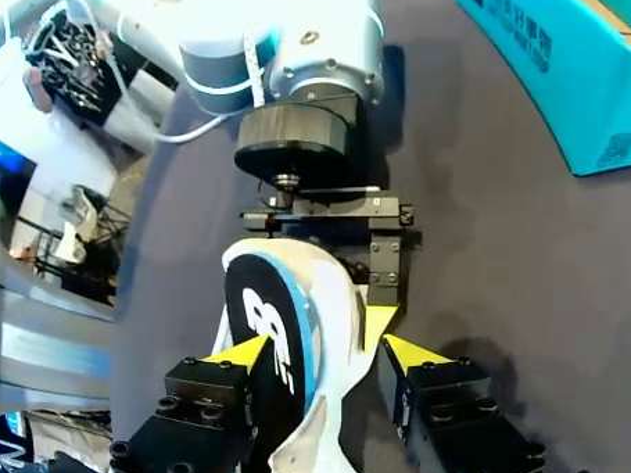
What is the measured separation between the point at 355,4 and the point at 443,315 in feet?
0.88

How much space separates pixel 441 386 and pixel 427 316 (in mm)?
140

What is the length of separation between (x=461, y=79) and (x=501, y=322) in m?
0.26

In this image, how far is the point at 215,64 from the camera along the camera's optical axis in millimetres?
235

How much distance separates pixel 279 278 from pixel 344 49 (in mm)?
172

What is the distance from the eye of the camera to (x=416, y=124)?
0.27 m

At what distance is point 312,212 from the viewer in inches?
7.92

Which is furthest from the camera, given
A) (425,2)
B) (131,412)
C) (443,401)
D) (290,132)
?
(425,2)

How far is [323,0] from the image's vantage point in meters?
0.19

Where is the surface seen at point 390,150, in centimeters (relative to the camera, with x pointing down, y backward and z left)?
(-8.4, -27.2, -7.3)

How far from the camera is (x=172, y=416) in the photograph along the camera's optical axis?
0.218 ft

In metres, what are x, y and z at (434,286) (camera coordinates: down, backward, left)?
(0.039, -0.210, -0.091)

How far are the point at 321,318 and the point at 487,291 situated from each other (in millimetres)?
130

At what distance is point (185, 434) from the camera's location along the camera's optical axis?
5.8 centimetres

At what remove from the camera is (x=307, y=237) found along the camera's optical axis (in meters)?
0.23

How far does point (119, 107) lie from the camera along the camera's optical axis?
1.11 metres

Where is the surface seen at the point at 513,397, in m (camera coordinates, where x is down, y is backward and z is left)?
(0.117, -0.150, -0.140)

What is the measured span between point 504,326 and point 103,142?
3.41 metres

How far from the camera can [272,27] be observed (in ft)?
0.71

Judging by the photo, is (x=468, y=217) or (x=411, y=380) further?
(x=468, y=217)

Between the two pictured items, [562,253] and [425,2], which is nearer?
[562,253]

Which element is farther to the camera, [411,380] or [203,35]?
[203,35]

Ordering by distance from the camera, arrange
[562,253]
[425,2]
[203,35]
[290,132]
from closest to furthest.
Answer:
[290,132] → [562,253] → [203,35] → [425,2]
